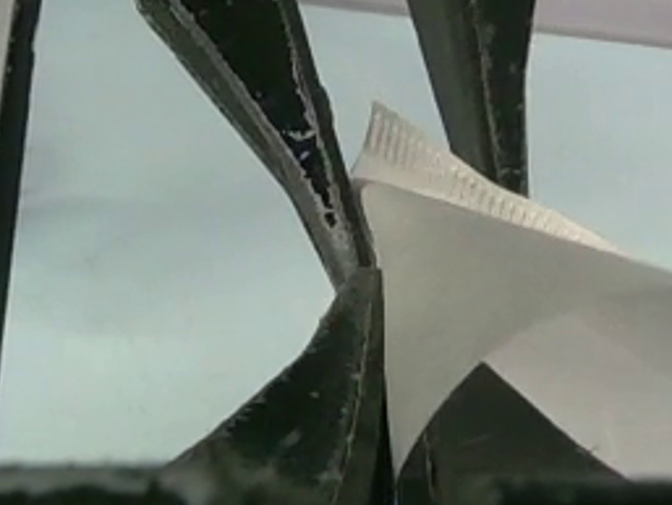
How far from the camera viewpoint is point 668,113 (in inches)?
32.93

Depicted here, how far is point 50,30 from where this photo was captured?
73.5 centimetres

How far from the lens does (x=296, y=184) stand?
6.31 inches

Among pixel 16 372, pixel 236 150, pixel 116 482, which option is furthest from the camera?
pixel 236 150

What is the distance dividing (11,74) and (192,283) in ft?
0.665

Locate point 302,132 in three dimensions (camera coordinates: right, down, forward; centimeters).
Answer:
(-0.5, -1.8, 15.2)

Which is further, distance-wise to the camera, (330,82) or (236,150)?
(330,82)

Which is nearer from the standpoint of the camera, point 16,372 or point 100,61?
point 16,372

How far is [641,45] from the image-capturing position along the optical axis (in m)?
0.879

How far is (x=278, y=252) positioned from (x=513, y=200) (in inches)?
20.42

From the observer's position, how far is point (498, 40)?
5.92 inches

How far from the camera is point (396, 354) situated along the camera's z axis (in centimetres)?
10.9

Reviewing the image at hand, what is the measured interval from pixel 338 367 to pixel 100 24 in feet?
2.265

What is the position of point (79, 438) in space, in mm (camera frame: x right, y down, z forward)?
(-140, 101, 581)

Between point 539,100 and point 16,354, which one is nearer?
point 16,354

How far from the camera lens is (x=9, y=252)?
633mm

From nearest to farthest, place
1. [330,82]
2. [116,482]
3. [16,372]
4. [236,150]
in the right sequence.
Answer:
1. [116,482]
2. [16,372]
3. [236,150]
4. [330,82]

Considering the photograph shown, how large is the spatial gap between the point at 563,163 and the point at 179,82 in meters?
0.295

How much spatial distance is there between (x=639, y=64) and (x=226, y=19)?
0.786m

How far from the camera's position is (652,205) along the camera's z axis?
0.775 m

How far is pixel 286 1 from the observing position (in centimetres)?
14.2

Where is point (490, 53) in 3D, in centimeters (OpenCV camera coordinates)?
(2.3, -3.0, 15.1)

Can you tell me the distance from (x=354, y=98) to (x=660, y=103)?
26.9 centimetres
